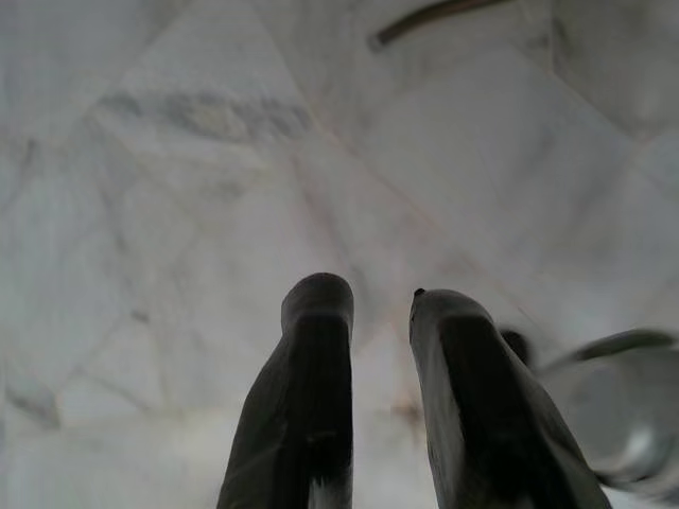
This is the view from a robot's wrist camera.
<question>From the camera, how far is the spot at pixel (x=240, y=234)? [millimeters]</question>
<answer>705 millimeters</answer>
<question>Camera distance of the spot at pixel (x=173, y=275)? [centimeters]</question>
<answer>71.8 centimeters</answer>
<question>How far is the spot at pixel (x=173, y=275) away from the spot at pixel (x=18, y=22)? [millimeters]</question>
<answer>618 millimeters</answer>
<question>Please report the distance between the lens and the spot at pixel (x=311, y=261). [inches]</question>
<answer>27.0 inches</answer>
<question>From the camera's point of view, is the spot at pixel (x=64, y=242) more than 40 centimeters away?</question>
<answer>yes</answer>
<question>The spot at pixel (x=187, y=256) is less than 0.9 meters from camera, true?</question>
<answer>yes</answer>
